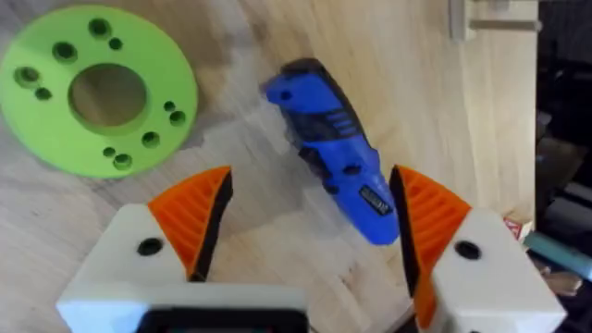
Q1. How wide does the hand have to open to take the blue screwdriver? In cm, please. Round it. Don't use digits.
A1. five centimetres

